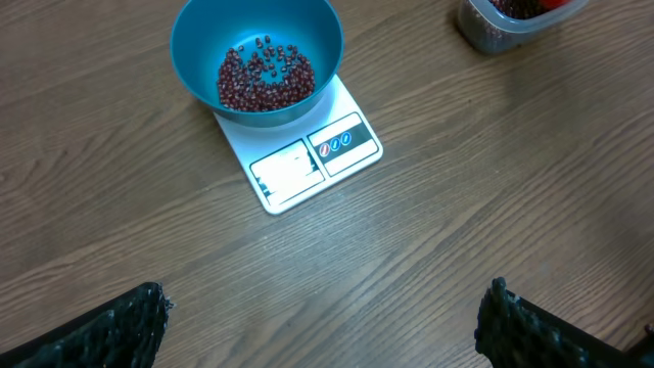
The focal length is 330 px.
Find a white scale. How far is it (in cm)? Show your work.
Pixel: (298, 156)
Opposite edges: (243, 167), (356, 106)
Size in the image = sqrt((356 - 243)^2 + (167 - 106)^2) = 128 px
True size: about 15.0 cm
Distance from the camera = focal length * true size / size in the image = 330 * 15.0 / 128 = 38.7 cm
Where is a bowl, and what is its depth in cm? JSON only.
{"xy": [219, 25], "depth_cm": 36.7}
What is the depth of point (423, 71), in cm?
44.1
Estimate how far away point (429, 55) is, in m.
0.45
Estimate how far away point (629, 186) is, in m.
0.40
